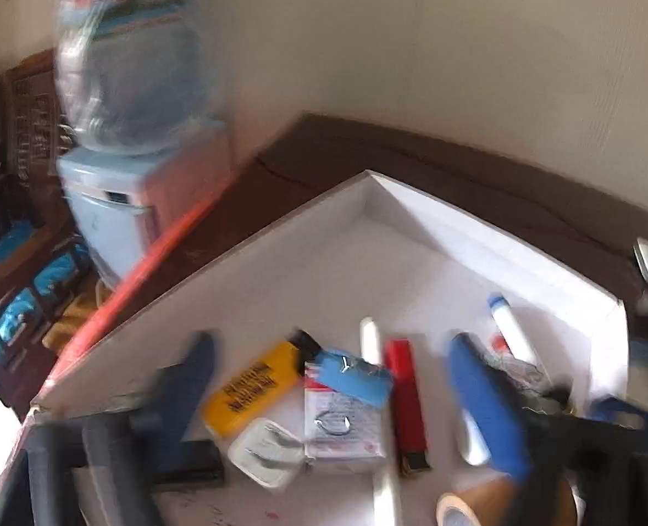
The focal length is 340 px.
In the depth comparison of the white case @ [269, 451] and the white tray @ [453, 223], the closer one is the white case.
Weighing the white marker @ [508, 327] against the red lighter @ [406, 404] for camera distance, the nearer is the red lighter.
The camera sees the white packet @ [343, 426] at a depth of 0.132 m.
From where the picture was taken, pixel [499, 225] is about 0.317 m away.
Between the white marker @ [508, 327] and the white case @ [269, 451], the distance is 0.170 m.
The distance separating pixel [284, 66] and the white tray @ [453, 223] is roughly 0.442 m.
